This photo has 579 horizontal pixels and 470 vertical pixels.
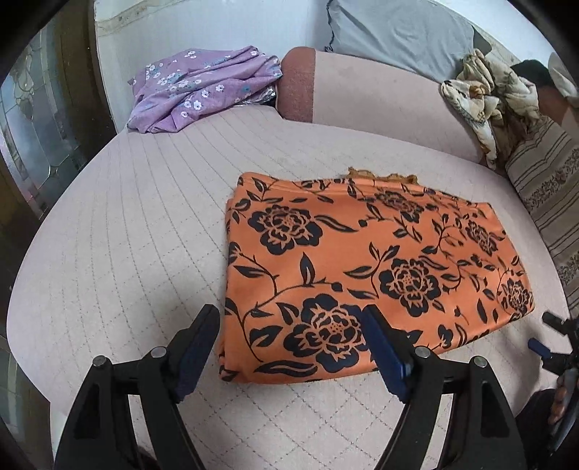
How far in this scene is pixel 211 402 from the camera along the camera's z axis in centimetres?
15.5

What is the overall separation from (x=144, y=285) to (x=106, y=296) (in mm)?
64

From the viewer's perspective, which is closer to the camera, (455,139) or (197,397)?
(197,397)

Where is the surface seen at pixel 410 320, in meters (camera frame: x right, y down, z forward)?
(0.120, 0.073, 0.188)

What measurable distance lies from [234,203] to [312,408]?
24.1cm

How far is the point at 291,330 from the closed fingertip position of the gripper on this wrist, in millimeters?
66

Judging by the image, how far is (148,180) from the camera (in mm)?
340

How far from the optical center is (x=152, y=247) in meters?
0.251

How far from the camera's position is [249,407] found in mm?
156

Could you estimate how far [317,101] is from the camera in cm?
50.9

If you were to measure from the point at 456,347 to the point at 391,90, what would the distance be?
595 millimetres

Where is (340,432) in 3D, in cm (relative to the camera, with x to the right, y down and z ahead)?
(4.6, 16.5, 14.3)

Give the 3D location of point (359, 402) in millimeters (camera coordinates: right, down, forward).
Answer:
(65, 142, 160)

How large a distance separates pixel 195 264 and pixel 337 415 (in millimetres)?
219

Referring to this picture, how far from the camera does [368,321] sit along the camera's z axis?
0.325 ft

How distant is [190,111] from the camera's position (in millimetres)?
464

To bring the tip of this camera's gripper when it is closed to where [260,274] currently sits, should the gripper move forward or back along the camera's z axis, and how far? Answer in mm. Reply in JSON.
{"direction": "forward", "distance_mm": 79}

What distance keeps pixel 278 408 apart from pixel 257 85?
0.693 metres

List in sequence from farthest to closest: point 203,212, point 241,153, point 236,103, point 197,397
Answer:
point 236,103, point 241,153, point 203,212, point 197,397

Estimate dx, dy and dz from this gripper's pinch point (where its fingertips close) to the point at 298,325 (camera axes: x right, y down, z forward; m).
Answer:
(0.008, 0.035, 0.057)

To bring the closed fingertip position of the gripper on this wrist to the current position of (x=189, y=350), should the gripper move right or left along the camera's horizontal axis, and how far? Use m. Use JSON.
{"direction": "left", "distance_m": 0.039}

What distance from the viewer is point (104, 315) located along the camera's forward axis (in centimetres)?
19.2

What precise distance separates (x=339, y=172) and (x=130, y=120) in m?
0.571

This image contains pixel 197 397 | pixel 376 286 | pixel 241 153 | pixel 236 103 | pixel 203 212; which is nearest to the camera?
pixel 197 397

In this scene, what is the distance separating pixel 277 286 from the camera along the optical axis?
20.5 centimetres

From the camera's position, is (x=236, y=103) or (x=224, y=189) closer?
(x=224, y=189)

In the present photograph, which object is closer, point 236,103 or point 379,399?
point 379,399
